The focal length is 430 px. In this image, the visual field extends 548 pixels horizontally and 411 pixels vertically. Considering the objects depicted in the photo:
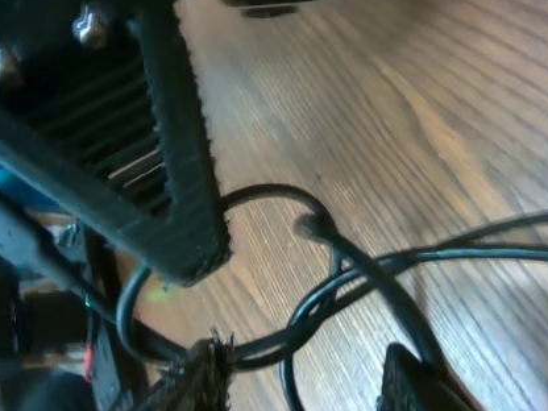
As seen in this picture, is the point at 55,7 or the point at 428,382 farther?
the point at 55,7

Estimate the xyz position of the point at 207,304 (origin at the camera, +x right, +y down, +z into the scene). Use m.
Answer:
(-0.051, 0.077, 0.338)

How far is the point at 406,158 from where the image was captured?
200mm

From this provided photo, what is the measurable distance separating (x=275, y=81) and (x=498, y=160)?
15.8 cm

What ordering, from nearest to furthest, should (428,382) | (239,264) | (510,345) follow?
(428,382) < (510,345) < (239,264)

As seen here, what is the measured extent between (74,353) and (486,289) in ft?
1.385

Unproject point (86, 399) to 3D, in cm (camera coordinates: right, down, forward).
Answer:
(-45.4, 47.3, 107.2)

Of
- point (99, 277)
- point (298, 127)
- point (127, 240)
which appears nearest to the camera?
point (127, 240)

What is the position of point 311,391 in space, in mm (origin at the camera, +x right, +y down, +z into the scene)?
(22, 107, 245)

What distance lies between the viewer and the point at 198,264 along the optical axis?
100 mm

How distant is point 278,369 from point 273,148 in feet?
0.461

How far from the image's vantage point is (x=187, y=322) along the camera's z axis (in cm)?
36.1

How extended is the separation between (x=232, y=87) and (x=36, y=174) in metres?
0.237

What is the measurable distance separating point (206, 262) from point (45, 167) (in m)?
0.041

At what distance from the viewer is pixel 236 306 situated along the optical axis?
0.307 m

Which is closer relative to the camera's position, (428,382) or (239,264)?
(428,382)

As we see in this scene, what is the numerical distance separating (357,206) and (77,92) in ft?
0.492

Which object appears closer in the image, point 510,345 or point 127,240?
point 127,240

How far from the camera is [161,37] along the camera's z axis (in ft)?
0.345

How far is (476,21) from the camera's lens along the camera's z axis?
174 millimetres

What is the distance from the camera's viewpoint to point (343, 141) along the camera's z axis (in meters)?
0.232

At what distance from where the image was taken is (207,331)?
1.103ft

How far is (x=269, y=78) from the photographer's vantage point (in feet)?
0.939
